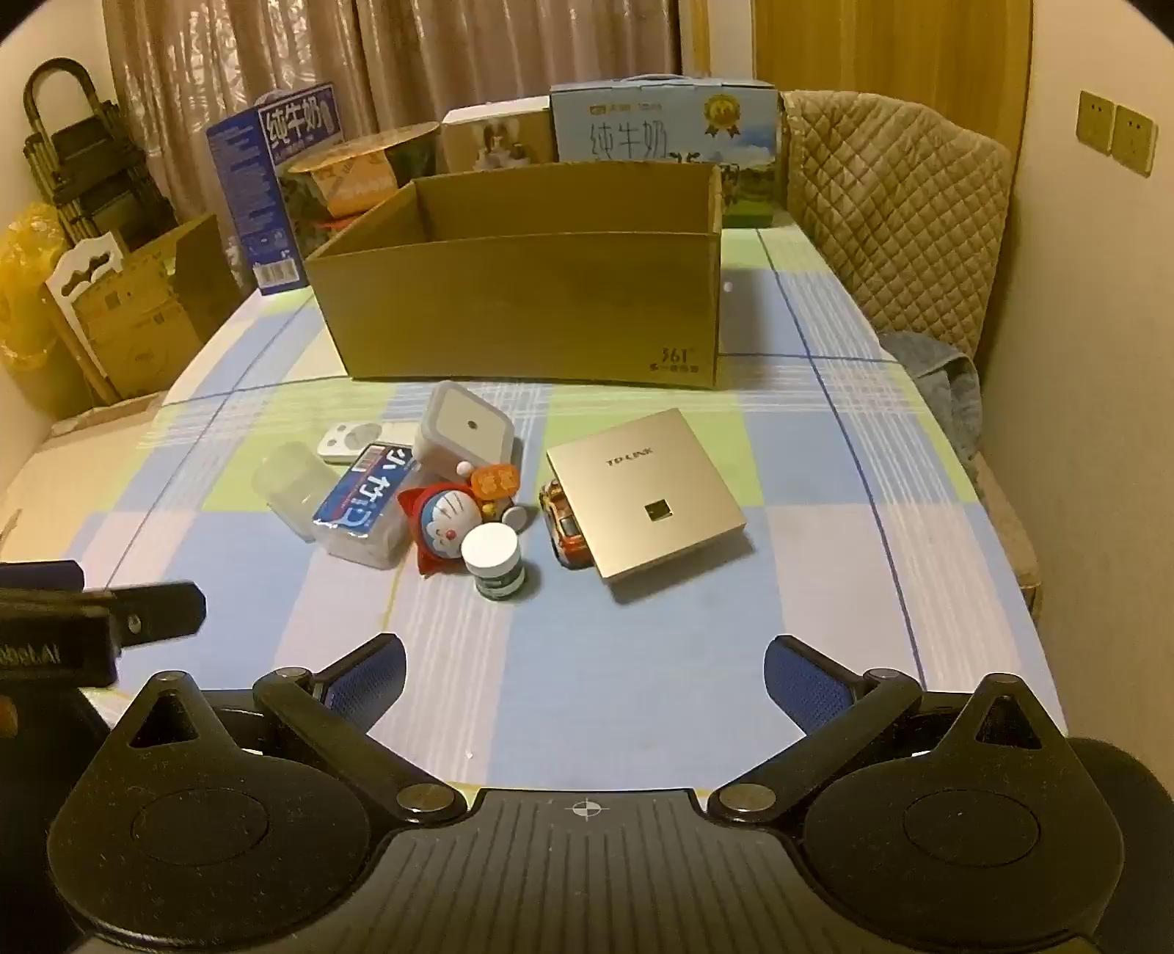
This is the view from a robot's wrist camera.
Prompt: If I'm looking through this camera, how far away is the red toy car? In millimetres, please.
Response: I'd estimate 303 mm.

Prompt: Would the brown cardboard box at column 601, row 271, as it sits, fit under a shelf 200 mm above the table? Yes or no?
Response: Yes.

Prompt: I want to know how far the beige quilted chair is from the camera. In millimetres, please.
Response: Looks like 637 mm.

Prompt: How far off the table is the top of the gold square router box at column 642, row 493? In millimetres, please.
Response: Its top is 42 mm up.

